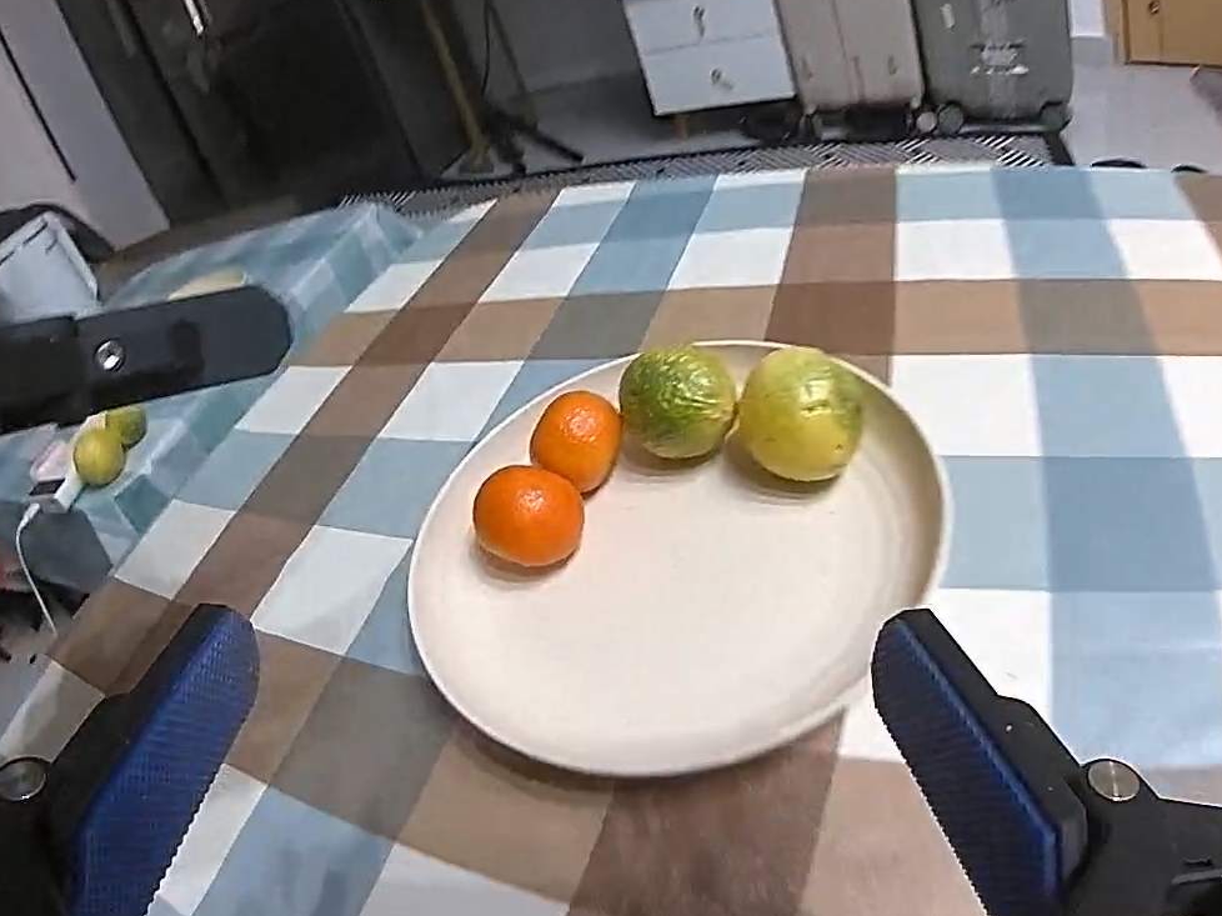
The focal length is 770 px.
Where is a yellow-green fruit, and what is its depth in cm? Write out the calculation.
Location: (804, 404)
Edges: (785, 477), (817, 350)
Size in pixels = sqrt((817 - 785)^2 + (477 - 350)^2) = 131 px
Real size ≈ 4.7 cm
Distance from the camera = focal length * real size / size in pixels = 770 * 4.7 / 131 = 27.6 cm
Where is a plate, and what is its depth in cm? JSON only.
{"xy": [714, 617], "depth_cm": 24.9}
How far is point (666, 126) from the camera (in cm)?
185.2
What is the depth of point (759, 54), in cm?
152.2
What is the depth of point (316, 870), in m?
0.21
